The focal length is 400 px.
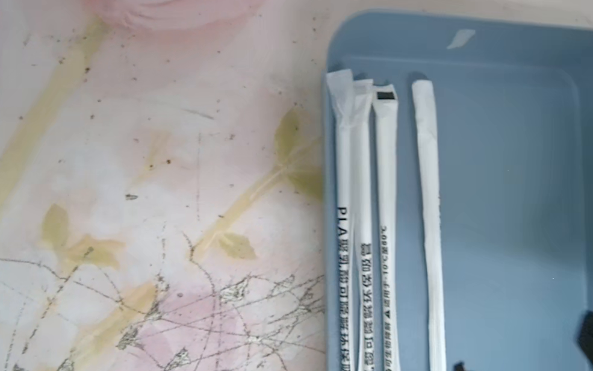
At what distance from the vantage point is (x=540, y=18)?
23.9cm

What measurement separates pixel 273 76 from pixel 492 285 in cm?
16.6

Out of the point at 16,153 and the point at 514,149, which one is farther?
the point at 514,149

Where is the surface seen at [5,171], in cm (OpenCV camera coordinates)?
(-12.9, -0.6, 19.9)

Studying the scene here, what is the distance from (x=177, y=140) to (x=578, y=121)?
0.782 feet

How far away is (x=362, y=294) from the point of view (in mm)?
210

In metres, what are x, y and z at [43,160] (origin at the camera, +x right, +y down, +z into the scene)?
(-0.114, -0.011, 0.201)

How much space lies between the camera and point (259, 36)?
0.704ft

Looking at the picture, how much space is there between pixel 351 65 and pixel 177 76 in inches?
3.54

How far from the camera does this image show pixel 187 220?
209mm

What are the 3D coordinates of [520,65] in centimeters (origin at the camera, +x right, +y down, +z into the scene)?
(13.4, -6.7, 22.4)

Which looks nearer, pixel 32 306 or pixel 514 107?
pixel 32 306

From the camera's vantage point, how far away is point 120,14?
0.21 m

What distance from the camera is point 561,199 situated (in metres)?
0.23

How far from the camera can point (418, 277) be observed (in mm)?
218

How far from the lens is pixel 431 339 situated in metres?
0.22

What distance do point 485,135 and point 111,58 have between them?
0.20 m

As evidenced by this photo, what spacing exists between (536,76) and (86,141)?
0.827 feet

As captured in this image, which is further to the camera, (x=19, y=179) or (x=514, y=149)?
(x=514, y=149)

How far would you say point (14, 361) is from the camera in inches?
7.81

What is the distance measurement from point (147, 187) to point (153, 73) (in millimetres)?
52
